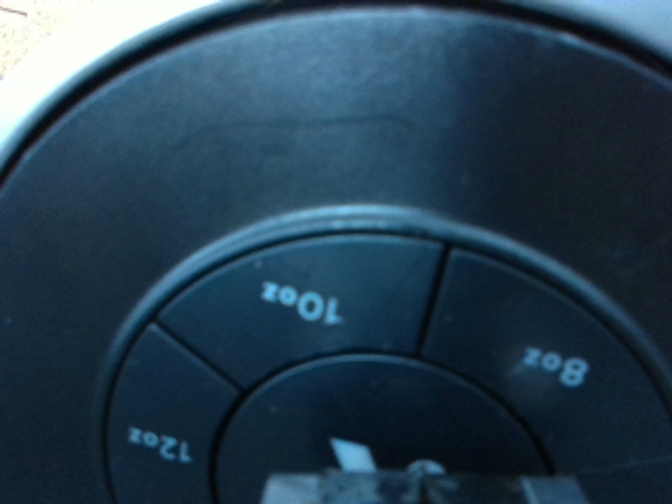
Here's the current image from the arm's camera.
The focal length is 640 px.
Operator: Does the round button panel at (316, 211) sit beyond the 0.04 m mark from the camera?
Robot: yes
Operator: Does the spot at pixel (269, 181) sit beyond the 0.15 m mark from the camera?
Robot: no
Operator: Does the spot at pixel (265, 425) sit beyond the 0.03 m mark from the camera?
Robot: yes
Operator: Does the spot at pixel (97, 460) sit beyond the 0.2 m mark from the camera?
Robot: no
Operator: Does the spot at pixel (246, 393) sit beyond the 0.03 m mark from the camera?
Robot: yes
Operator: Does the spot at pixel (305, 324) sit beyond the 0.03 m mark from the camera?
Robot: yes
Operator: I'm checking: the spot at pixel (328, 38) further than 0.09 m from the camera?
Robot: no
